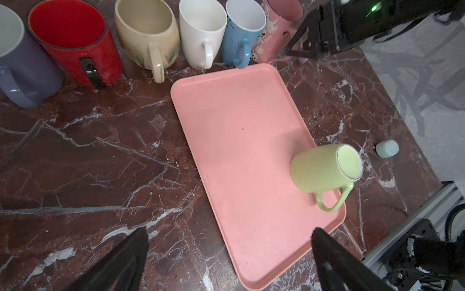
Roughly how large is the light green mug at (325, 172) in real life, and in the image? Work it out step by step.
Real size: about 11.8 cm
Edges: (307, 193), (350, 145)
Apparent size = sqrt((350 - 307)^2 + (193 - 145)^2) = 64 px
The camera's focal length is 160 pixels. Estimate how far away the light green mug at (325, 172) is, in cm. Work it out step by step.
Depth = focal length * real size / apparent size = 160 * 11.8 / 64 = 29.5 cm
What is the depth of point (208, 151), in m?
0.314
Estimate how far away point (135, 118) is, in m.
0.296
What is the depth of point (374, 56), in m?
0.604
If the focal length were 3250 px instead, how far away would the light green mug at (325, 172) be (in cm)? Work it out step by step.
Depth = focal length * real size / apparent size = 3250 * 11.8 / 64 = 599.2 cm
